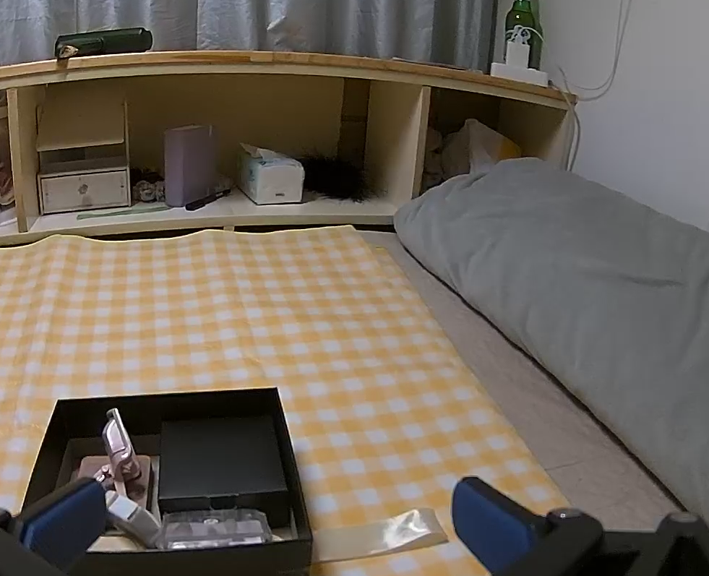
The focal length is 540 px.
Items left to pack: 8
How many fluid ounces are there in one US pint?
16 fluid ounces
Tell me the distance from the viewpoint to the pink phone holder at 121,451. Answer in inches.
14.6
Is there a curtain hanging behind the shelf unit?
Yes, there is.
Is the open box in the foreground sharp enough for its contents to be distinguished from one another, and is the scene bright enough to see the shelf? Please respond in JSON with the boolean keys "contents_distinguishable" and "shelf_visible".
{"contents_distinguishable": true, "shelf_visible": true}
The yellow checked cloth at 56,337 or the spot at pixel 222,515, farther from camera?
yellow checked cloth at 56,337
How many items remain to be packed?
8 items
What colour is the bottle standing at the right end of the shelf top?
The bottle is green.
